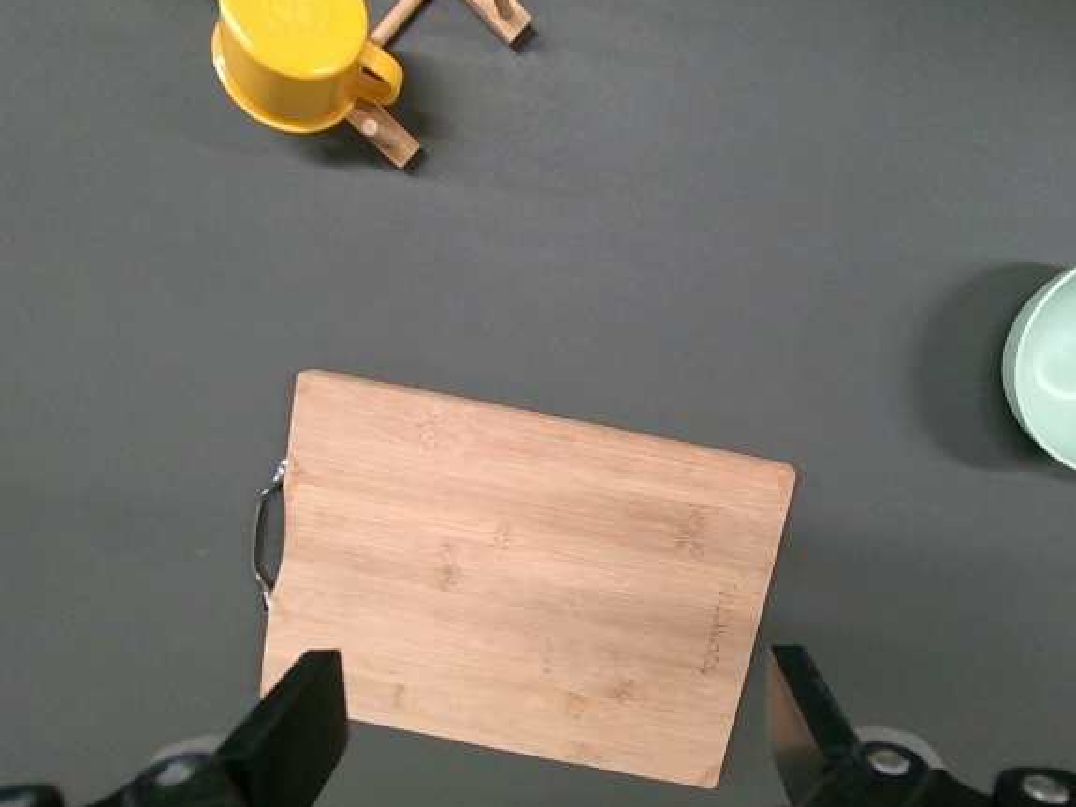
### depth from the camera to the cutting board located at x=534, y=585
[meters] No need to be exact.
0.50m or so.

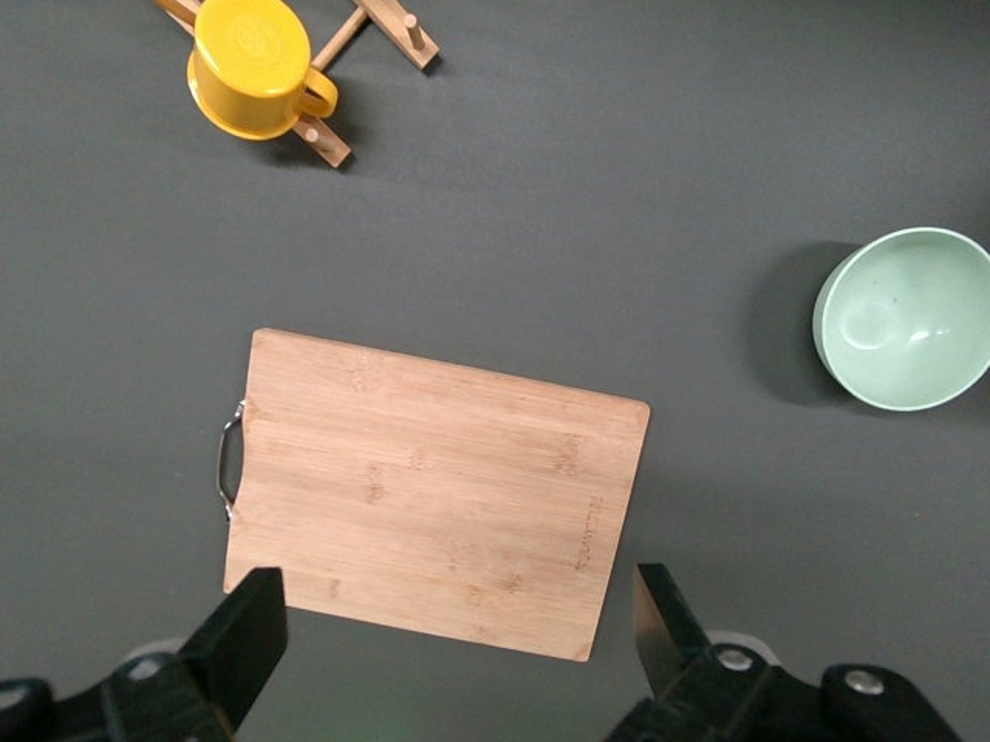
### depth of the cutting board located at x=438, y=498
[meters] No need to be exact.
0.51m or so.

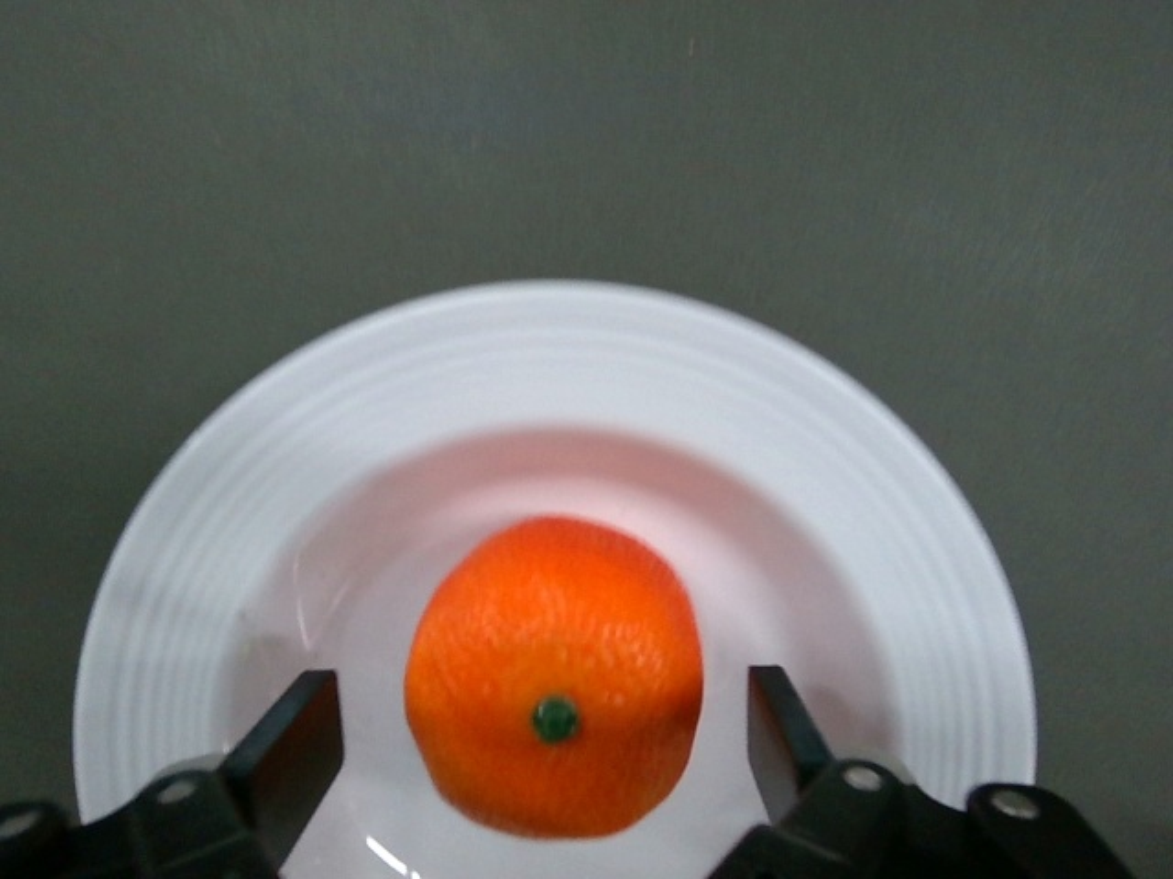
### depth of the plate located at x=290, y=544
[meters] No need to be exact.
0.17m or so.

